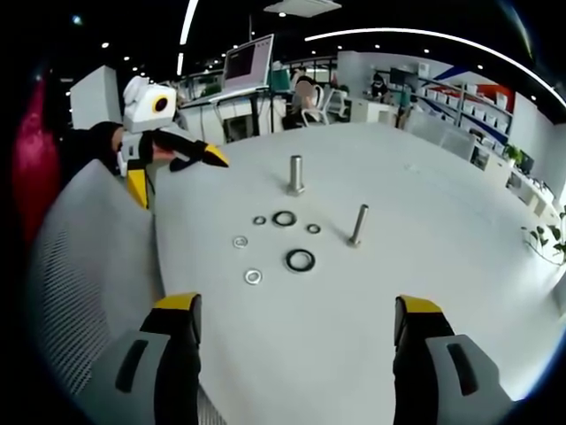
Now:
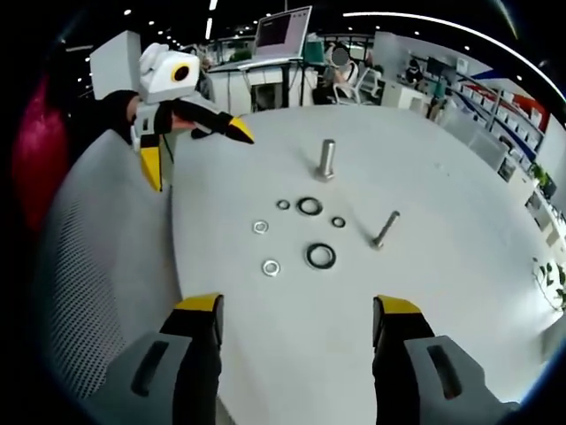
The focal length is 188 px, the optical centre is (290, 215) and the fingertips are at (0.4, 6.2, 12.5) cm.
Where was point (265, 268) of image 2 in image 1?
[247, 278]
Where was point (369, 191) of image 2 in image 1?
[340, 198]
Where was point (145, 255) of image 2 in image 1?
[133, 275]
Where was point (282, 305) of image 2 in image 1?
[267, 310]
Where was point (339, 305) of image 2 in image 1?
[323, 303]
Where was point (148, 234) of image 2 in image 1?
[134, 258]
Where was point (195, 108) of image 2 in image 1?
[173, 137]
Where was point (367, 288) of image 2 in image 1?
[349, 284]
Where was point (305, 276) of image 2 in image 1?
[286, 280]
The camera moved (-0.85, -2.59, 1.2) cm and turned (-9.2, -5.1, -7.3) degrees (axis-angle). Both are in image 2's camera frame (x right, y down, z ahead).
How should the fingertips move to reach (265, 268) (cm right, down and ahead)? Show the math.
In image 1: (247, 278)
Lens distortion: small
With the camera's turn undone = (247, 278) rotated by (9.2, 5.1, 7.3) degrees = (260, 241)
Disparity in y = 241 - 268 = -27 px
Pixels from centre = 241 - 215 = 26 px
Depth = (focal length * move down - pixels from centre * move ahead) / disparity = (188 * (-2.59) - 26 * 1.2) / (-27) = (-486.92 - 31.2) / (-27) = -518.12 / (-27) = 19.2 cm
Right of the camera ≈ -2.7 cm
Down from the camera ≈ 5.5 cm
From the fingertips = (right, down, depth) - fingertips = (-2.7, 5.5, 19.2) - (0.4, 6.2, 12.5) = (-3.1, -0.7, 6.7) cm
Between the fingers? no
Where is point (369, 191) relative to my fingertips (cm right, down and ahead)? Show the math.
In image 1: (340, 198)
Lens distortion: too large to triangulate
Depth by eye ≈ 28.6 cm
Right of the camera ≈ 12.8 cm
Down from the camera ≈ -3.9 cm
From the fingertips = (right, down, depth) - fingertips = (12.8, -3.9, 28.6) - (0.4, 6.2, 12.5) = (12.4, -10.1, 16.1) cm
Between the fingers? no
